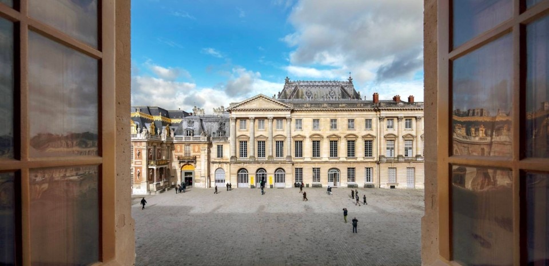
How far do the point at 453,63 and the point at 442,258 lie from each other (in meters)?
1.89

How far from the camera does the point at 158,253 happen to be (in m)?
12.0

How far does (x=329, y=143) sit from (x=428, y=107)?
31.1 m

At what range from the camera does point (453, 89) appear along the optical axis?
217 cm

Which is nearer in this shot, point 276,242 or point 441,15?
point 441,15

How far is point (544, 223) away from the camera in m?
1.49

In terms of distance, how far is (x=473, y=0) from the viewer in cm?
199

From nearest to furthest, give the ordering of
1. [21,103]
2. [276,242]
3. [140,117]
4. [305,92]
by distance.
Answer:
[21,103] < [276,242] < [140,117] < [305,92]

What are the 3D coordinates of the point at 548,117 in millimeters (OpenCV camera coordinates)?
(1692, -95, 1450)

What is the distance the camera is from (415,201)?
24156 millimetres

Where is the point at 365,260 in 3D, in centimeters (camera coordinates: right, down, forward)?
(426, 595, 1097)

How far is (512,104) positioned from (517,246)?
96 cm

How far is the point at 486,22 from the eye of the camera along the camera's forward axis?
1874 millimetres

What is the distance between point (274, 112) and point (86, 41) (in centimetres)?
3108

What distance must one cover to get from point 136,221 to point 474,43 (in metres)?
21.0

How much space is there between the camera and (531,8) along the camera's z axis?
4.88 feet

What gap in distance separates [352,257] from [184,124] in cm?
3008

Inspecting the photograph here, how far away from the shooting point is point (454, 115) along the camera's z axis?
7.08 ft

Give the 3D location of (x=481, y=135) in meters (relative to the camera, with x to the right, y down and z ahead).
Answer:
(1.69, 0.02, 1.91)

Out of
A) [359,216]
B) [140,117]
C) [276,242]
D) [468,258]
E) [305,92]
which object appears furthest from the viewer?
[305,92]

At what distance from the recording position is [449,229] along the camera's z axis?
222cm

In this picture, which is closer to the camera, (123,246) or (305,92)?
(123,246)
